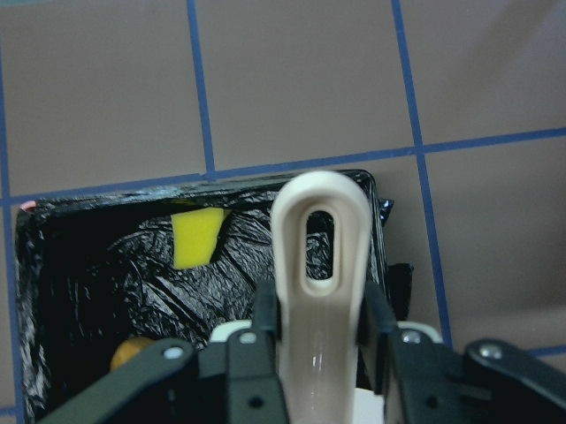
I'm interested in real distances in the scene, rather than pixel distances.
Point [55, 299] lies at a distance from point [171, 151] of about 0.194 m.
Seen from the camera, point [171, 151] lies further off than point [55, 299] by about 0.061 m.
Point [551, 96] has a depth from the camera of 0.457 m.
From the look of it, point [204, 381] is 0.101 m from the camera.
